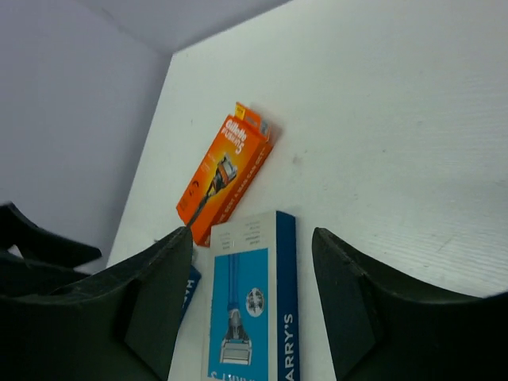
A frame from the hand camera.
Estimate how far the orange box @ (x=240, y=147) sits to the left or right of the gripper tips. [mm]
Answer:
13 millimeters left, approximately.
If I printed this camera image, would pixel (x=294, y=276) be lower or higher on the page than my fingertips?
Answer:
In the camera image, pixel (x=294, y=276) appears lower than the fingertips.
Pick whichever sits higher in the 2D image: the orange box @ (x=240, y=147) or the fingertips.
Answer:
In the 2D image, the orange box @ (x=240, y=147) appears higher than the fingertips.
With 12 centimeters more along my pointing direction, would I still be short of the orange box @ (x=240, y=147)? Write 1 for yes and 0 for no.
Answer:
1
